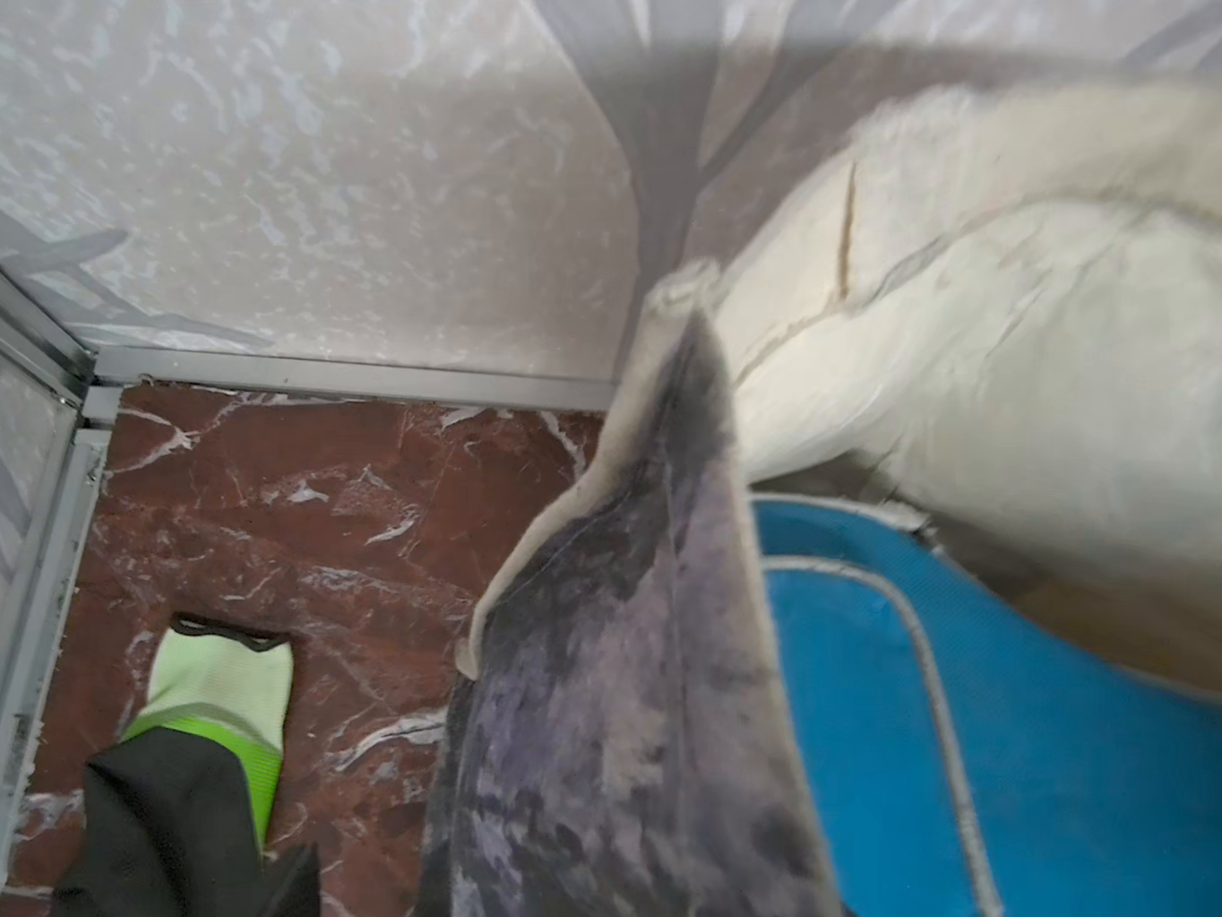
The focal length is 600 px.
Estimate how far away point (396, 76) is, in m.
0.24
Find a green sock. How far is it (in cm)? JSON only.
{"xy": [219, 670], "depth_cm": 34.1}
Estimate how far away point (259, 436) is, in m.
0.39
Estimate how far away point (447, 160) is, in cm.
27.3
